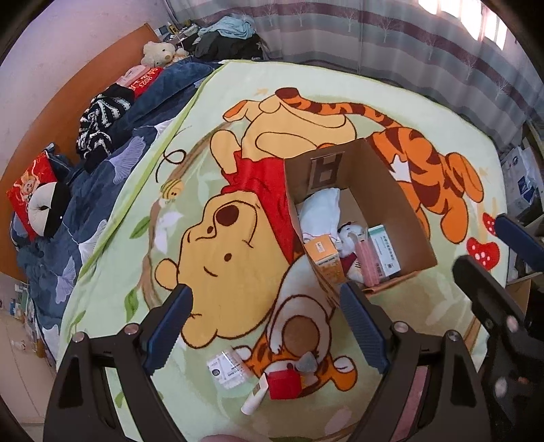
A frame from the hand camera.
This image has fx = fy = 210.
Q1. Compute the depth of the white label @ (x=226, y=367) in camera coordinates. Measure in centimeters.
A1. 32.1 centimetres.

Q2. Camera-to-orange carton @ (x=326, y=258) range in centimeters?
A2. 30.5 centimetres.

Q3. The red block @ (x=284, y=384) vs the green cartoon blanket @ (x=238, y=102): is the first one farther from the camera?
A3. No.

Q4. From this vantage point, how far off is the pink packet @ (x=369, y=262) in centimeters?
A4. 33.1 centimetres.

